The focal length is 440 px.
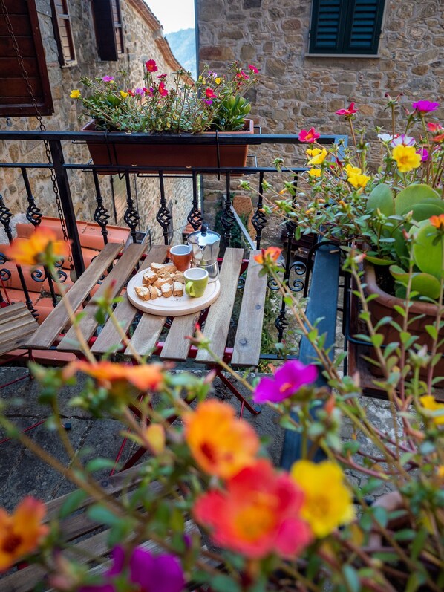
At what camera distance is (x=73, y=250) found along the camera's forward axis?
7.55ft

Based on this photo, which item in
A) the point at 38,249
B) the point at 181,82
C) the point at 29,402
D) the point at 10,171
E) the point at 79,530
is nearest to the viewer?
the point at 38,249

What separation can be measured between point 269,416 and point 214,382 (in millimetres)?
354

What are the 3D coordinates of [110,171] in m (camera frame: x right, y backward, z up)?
(-0.59, -2.32, 0.66)

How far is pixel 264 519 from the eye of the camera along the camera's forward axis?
1.12ft

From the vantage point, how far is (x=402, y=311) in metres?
0.83

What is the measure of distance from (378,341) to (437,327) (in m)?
0.16

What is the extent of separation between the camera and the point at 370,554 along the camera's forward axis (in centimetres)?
51

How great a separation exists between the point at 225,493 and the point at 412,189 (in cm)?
104

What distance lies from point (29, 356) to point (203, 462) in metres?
2.15

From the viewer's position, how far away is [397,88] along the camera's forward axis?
6.03 meters

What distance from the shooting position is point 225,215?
7.06 ft

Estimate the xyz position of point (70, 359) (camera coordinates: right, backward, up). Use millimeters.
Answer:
(-840, -2410, -353)

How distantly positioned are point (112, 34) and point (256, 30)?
1910 mm

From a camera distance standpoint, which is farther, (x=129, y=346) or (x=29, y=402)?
(x=29, y=402)

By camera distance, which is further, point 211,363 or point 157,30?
point 157,30

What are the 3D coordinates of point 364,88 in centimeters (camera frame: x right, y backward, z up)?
(200, -610, 290)

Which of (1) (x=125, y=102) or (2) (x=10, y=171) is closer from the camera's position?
(1) (x=125, y=102)

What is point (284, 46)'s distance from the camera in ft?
19.6

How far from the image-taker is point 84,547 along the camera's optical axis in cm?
116

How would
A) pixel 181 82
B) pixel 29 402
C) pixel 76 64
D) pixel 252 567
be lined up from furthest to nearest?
pixel 181 82 → pixel 76 64 → pixel 29 402 → pixel 252 567

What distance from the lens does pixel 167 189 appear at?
9.36 meters

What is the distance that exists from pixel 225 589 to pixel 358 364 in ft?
2.72
